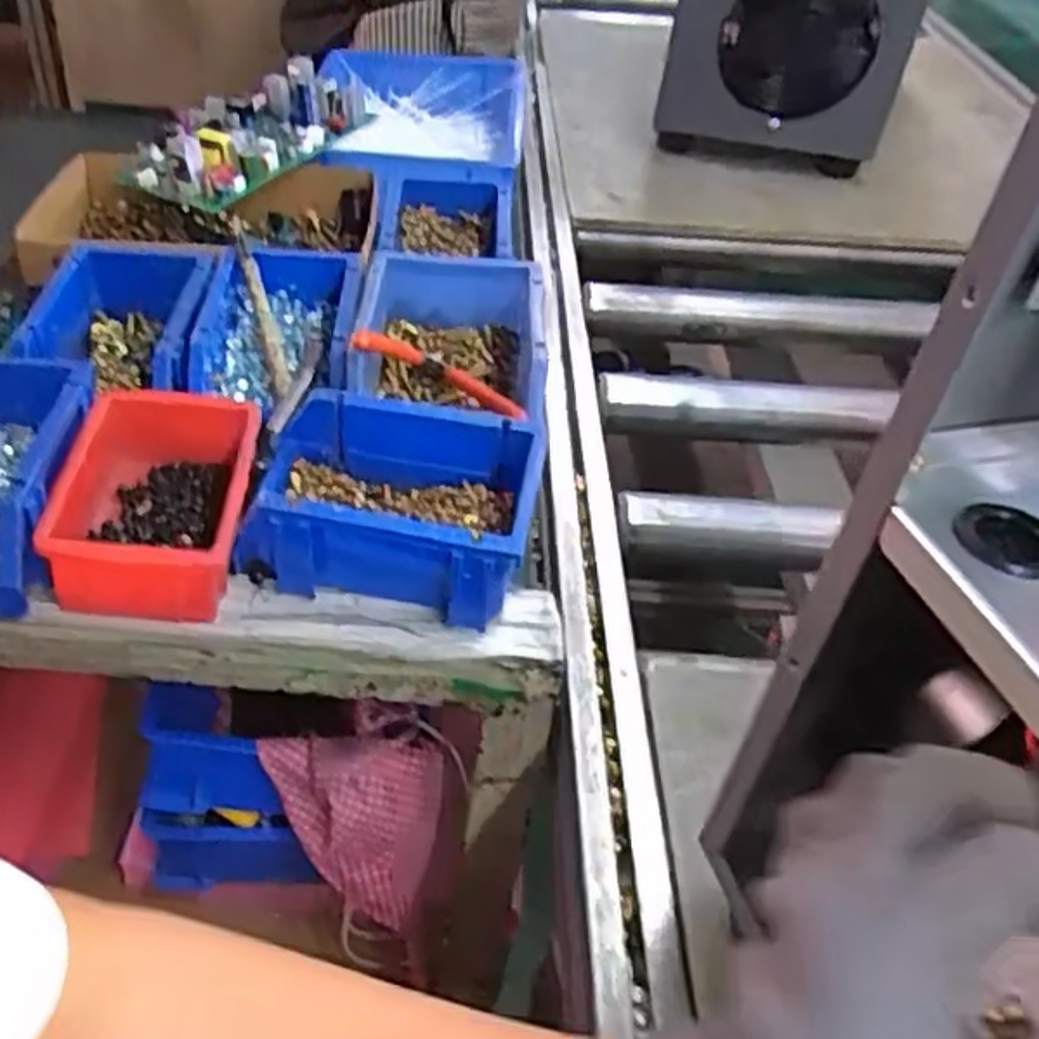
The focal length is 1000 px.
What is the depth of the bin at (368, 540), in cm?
55.6
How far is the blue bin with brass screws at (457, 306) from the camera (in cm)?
66.0
